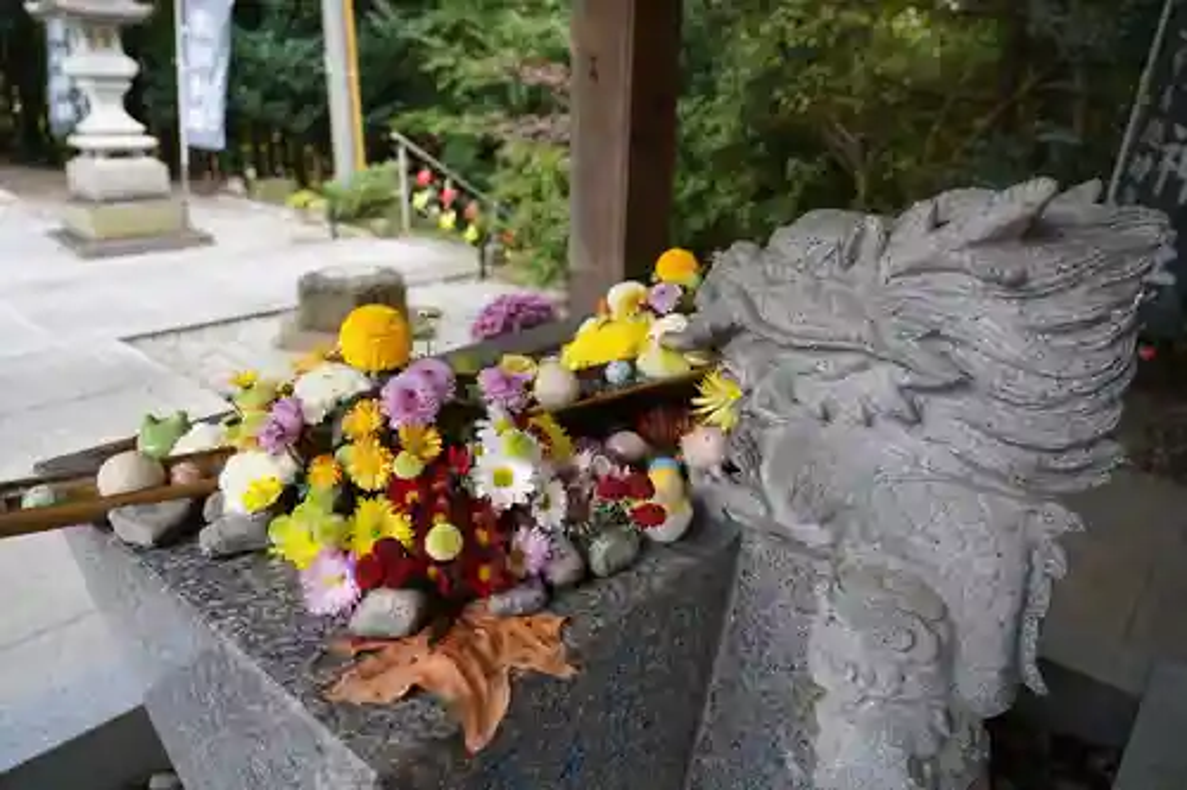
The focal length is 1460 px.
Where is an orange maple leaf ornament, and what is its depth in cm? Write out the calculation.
Pixel: (459, 667)
Endpoints: (326, 693), (563, 653)
Span in pixels = √((563 − 326)² + (693 − 653)²) = 240 px
Actual span ≈ 19.6 cm
Depth = focal length × actual span / span in pixels = 1460 × 19.6 / 240 = 119.2 cm
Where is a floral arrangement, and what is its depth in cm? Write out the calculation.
Pixel: (466, 459)
Endpoints: (224, 506), (727, 406)
Span in pixels = √((727 − 224)² + (506 − 406)²) = 513 px
Actual span ≈ 45.6 cm
Depth = focal length × actual span / span in pixels = 1460 × 45.6 / 513 = 129.8 cm
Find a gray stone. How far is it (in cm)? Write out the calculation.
Pixel: (390, 613)
Endpoints: (352, 622), (428, 603)
Span in pixels = √((428 − 352)² + (622 − 603)²) = 78 px
Actual span ≈ 6.5 cm
Depth = focal length × actual span / span in pixels = 1460 × 6.5 / 78 = 121.7 cm
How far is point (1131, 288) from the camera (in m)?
1.14
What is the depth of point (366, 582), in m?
1.21
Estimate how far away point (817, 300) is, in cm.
123.9
